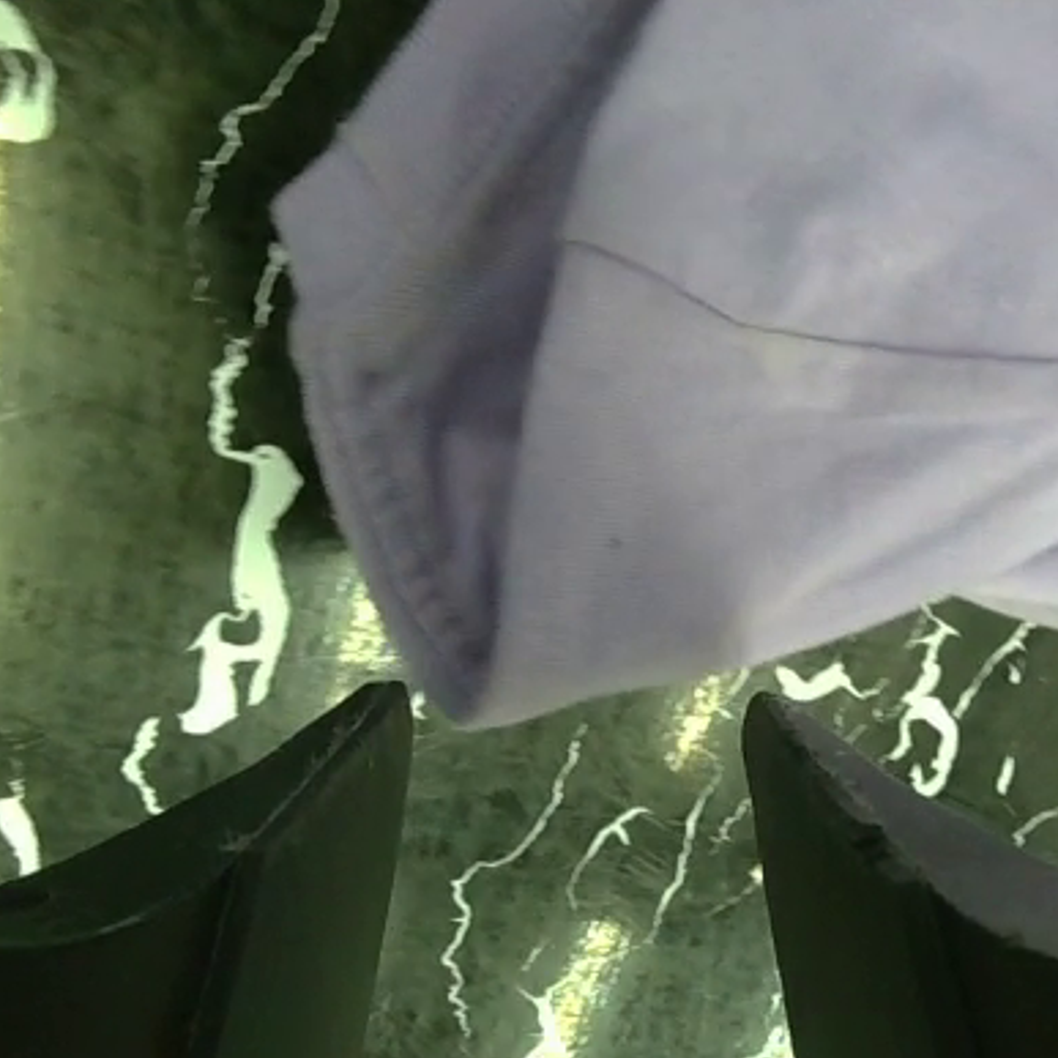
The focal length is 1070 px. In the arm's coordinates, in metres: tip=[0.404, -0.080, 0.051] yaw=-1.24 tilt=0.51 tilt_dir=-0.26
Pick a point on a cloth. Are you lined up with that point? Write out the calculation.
Cloth: pixel (780, 288)
Spot straight below the gripper: (567, 704)
Error right in the image ≈ 0.033 m
Error up in the image ≈ 0.055 m
Image right, in the arm's axes = (cos(yaw), sin(yaw)) = (cos(-1.24), sin(-1.24)) = (0.325, -0.946)
Image up, in the arm's axes = (-sin(yaw), cos(yaw)) = (0.946, 0.325)
Move = error right × image right + error up × image up = 0.033 × (0.325, -0.946) + 0.055 × (0.946, 0.325) = (0.063, -0.013) m
Goal = tip + move = (0.404, -0.080) + (0.063, -0.013) = (0.467, -0.093) m
Distance to move = √(0.063² + (-0.013)²) = 0.064 m
Lined up (within 0.02 m)? 0.064 ≥ 0.02, so no
